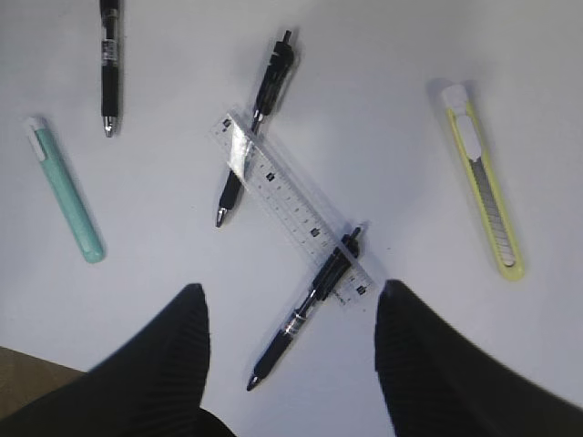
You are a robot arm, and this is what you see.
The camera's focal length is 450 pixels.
the pen at column 305, row 314 camera depth: 0.316 metres.
lateral and vertical end effector move to the pen at column 305, row 314: Right 0.014 metres and down 0.131 metres.
